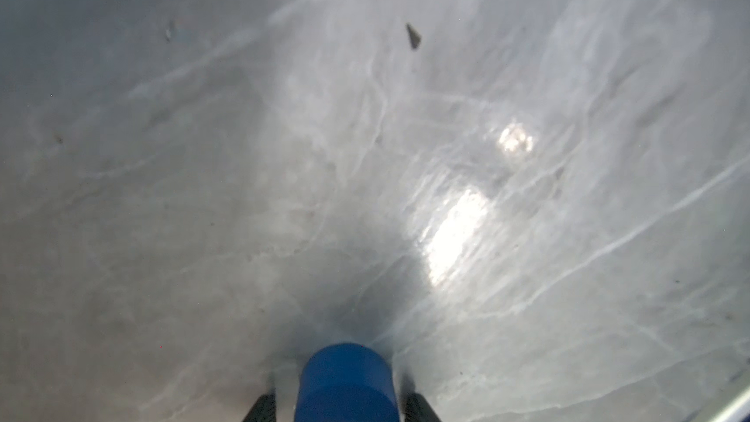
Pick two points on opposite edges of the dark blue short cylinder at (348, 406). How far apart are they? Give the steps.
Actual span ≈ 2.8 cm
Edges: (295, 406), (397, 406)
Span in the image = 397 - 295 = 102 px
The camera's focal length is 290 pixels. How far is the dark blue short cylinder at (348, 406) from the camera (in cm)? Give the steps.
Distance = focal length · actual span / span in the image = 290 · 2.8 / 102 = 8.0 cm
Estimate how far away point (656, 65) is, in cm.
6.9
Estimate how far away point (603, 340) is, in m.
0.091
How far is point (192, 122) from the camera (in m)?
0.073
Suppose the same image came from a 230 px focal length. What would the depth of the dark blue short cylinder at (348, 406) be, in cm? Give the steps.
Distance = focal length · actual span / span in the image = 230 · 2.8 / 102 = 6.3 cm
